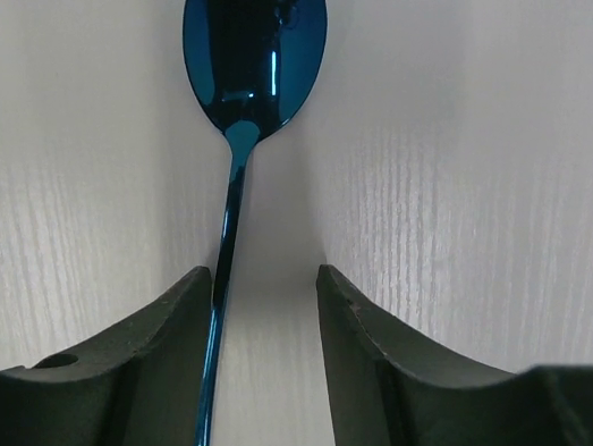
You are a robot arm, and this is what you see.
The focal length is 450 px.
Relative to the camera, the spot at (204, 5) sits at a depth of 11.8 centimetres.
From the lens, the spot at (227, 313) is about 15.1 centimetres away.
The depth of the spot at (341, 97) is 13.5 centimetres.
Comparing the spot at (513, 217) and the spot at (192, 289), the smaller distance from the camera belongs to the spot at (192, 289).
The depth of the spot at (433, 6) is 12.9 centimetres.
